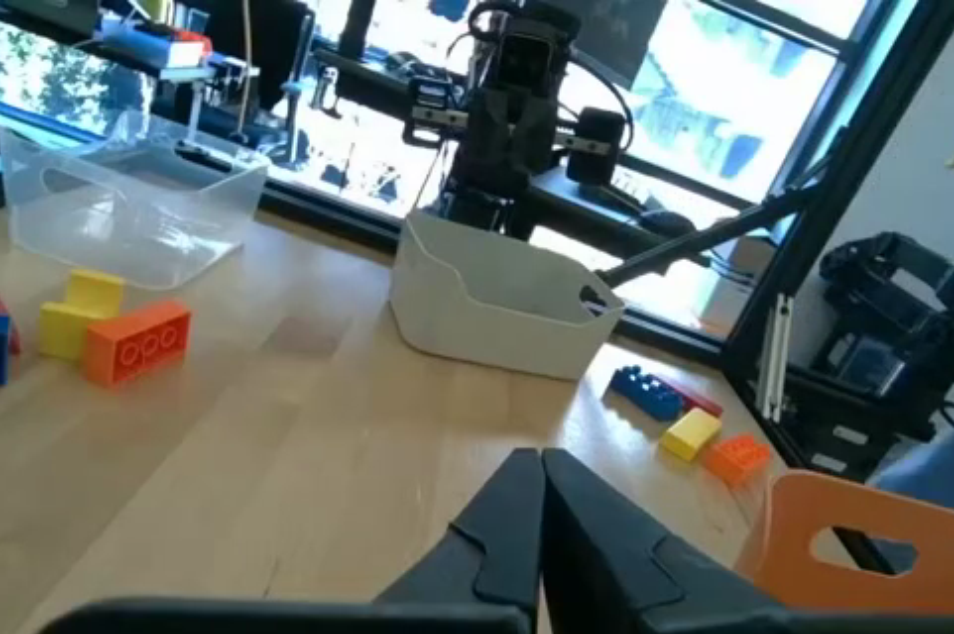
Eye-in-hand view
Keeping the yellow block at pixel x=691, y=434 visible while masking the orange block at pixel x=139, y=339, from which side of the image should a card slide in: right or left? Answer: left
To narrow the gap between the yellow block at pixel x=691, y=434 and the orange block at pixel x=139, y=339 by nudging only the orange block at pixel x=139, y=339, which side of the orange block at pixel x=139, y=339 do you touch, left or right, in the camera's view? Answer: left
